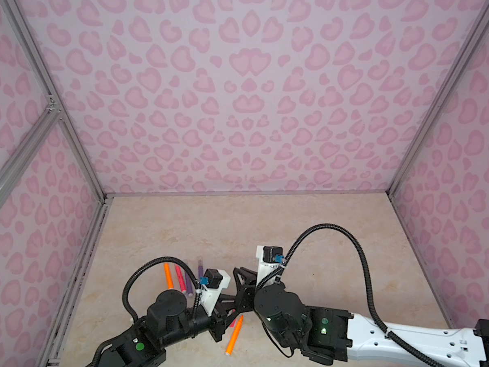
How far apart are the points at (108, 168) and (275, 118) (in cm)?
65.2
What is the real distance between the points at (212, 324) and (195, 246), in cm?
46.7
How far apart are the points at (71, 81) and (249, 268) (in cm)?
79.8
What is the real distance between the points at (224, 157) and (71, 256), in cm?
65.2
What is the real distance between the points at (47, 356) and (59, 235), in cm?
36.3
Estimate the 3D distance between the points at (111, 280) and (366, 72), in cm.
102.3
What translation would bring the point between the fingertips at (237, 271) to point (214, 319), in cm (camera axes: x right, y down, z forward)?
-4.7, 8.1, -8.5
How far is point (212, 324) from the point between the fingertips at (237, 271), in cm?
13.0
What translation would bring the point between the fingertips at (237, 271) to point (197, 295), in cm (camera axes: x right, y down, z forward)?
-8.0, 2.9, -10.4
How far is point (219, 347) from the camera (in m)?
0.853
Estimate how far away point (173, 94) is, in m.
0.960
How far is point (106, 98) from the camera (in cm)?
95.8
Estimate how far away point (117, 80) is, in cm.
91.9
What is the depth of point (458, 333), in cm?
44.3
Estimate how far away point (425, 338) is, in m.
0.453
